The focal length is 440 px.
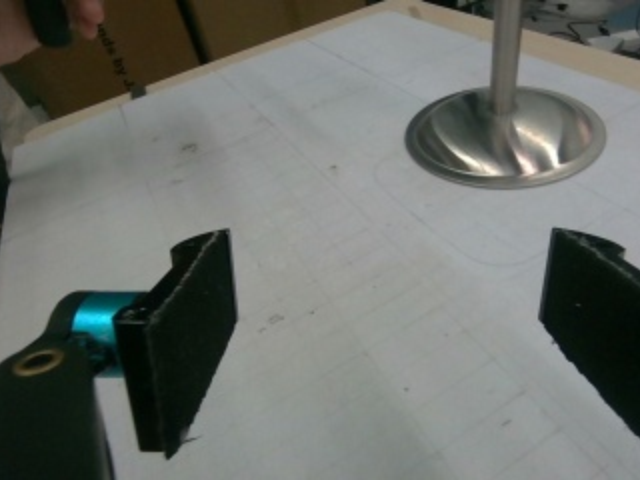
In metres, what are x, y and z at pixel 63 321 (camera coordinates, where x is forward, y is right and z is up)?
(0.076, -0.044, -0.014)

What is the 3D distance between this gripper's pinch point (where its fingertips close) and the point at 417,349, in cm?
11.4

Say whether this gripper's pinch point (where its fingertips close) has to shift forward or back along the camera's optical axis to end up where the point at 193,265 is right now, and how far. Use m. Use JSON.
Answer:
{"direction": "back", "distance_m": 0.026}

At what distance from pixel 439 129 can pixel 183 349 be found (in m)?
0.306

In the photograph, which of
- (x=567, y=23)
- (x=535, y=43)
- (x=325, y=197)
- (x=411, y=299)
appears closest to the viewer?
(x=411, y=299)

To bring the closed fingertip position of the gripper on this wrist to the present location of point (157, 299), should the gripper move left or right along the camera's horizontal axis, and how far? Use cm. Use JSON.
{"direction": "left", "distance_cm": 4.3}

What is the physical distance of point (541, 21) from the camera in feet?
7.021

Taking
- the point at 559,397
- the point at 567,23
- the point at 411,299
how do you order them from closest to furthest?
the point at 559,397, the point at 411,299, the point at 567,23

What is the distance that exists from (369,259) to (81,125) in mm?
420

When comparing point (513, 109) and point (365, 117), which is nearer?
point (513, 109)

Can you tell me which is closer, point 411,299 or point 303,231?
point 411,299

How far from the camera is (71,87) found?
1760mm

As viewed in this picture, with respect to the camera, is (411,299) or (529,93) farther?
(529,93)

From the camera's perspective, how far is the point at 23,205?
0.403 metres

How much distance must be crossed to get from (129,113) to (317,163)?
283 millimetres

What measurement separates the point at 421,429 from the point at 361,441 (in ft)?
0.086

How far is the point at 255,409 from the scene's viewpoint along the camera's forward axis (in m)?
0.207

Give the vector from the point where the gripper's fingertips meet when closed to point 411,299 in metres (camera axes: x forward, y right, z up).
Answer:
(0.122, 0.034, -0.026)

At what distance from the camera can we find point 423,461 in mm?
173

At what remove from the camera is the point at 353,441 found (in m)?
0.186

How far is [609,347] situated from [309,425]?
0.147m

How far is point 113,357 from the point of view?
0.237 ft

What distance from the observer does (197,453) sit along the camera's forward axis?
19.7 cm

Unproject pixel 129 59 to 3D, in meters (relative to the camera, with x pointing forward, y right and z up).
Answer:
(1.768, -0.759, 0.723)

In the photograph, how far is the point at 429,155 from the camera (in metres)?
0.321

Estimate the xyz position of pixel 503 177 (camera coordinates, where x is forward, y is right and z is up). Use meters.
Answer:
(0.287, 0.124, 0.043)

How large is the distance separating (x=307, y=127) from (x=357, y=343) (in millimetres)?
241
